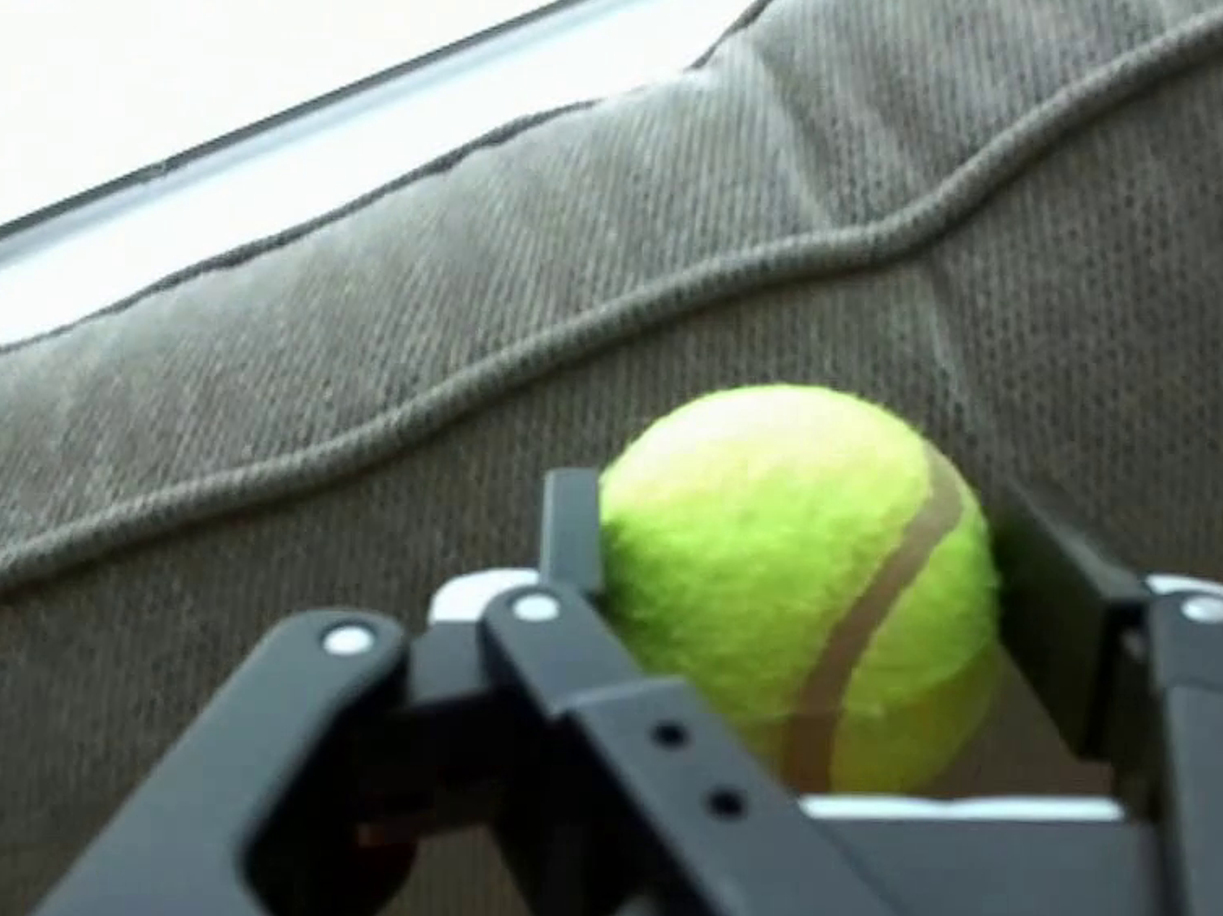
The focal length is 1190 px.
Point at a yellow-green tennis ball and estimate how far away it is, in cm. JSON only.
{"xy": [793, 517], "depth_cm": 15.5}
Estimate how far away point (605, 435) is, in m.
0.25
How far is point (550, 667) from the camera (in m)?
0.11
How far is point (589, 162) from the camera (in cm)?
28.9
